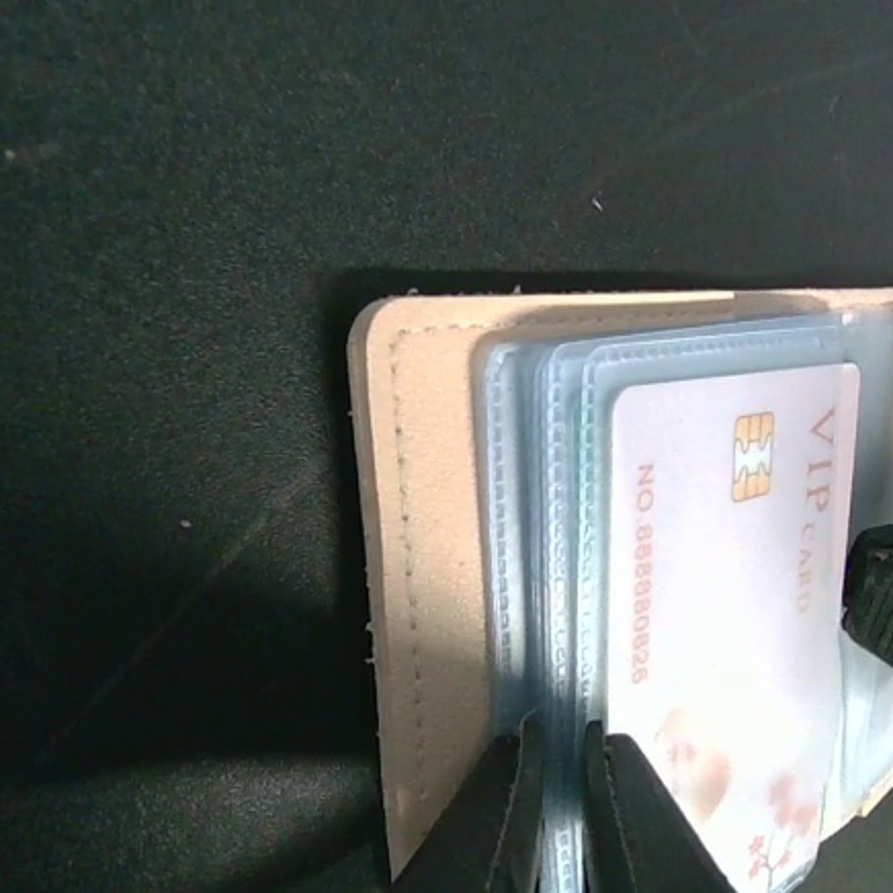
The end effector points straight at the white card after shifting 2cm right and 3cm up.
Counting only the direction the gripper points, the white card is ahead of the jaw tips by 2cm.
